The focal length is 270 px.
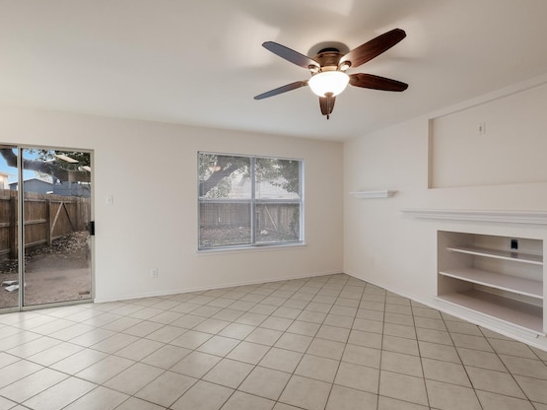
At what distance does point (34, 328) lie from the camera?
9.89 feet

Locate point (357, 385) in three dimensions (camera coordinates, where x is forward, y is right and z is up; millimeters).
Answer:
(1938, 618, -1328)

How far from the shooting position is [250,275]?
4.48 m

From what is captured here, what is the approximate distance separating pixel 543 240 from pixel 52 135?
5.57 meters

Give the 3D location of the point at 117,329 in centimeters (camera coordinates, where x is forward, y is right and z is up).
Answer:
(293, -165, -133)

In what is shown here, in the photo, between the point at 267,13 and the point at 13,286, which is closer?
the point at 267,13

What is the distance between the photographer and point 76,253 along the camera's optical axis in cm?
377

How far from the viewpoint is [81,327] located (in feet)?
9.84

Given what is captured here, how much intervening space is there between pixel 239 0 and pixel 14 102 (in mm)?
3264

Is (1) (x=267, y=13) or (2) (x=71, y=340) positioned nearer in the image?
(1) (x=267, y=13)

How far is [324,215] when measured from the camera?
197 inches

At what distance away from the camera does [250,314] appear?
3246 millimetres

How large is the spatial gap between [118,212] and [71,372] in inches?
82.0

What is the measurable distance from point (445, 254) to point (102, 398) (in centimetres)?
378

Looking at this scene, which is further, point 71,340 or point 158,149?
point 158,149

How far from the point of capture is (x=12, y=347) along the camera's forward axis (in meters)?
2.63

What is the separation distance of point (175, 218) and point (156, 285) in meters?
1.00

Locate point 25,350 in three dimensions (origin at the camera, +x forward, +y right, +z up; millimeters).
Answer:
(2568, -2269, -1333)

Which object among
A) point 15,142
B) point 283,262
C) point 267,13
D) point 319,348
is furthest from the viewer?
point 283,262

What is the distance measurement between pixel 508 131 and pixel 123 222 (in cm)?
479

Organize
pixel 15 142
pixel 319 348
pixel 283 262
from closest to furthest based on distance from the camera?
pixel 319 348 → pixel 15 142 → pixel 283 262

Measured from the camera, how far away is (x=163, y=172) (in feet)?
13.1

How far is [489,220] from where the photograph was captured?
105 inches
